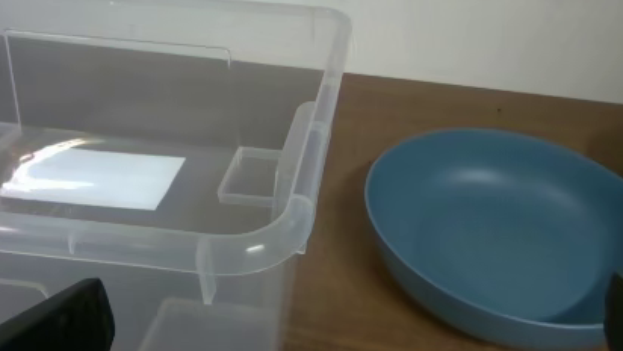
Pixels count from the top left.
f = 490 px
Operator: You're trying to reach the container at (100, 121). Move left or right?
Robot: left
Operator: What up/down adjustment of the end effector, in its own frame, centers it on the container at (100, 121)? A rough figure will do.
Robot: down: 11 cm
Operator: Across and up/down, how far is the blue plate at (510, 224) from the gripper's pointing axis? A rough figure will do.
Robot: right: 12 cm, down: 15 cm
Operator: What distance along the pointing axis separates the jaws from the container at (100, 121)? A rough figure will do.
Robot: 33 cm
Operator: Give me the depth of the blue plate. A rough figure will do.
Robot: 38 cm
